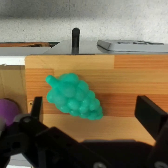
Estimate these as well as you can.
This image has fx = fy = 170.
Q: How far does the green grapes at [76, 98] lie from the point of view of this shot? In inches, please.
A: 7.1 inches
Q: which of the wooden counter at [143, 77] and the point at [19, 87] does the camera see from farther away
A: The point at [19, 87]
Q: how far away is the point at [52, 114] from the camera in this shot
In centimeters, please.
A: 22.3 centimeters
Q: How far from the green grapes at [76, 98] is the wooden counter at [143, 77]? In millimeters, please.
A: 87 millimeters
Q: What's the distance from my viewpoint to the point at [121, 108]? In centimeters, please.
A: 22.4 centimeters
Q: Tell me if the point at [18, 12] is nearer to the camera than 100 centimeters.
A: Yes
